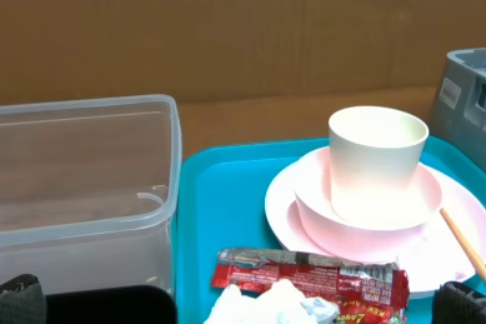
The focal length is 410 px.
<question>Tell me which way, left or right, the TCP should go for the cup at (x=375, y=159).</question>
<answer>For the cup at (x=375, y=159), it's right.</answer>
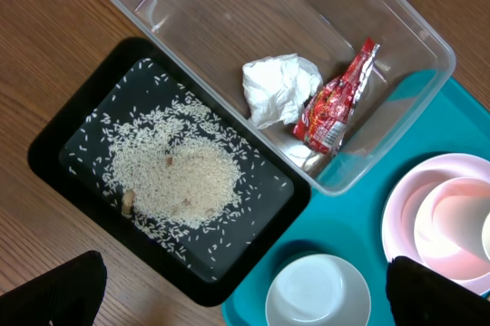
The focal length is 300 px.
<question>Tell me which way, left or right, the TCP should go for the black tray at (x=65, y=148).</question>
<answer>For the black tray at (x=65, y=148), it's left.</answer>
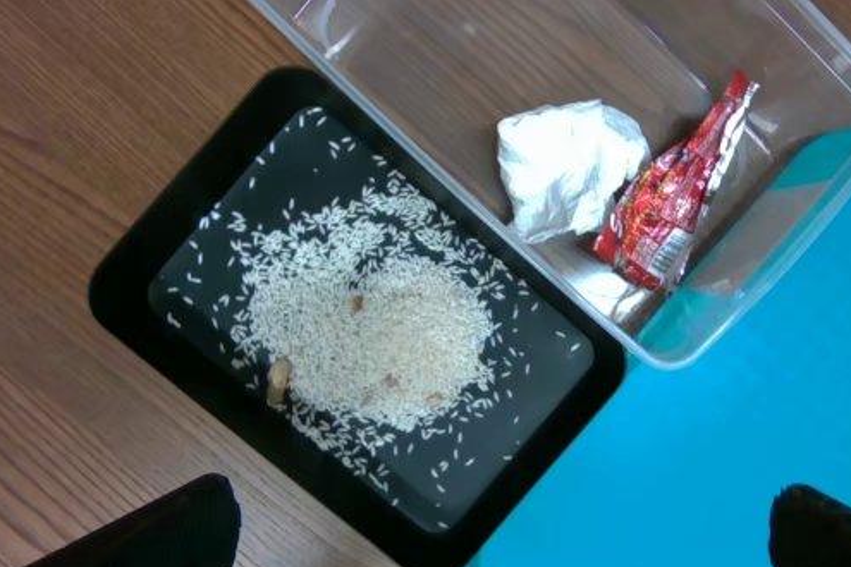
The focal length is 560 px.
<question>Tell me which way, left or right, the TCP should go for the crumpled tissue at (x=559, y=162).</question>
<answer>For the crumpled tissue at (x=559, y=162), it's right.</answer>
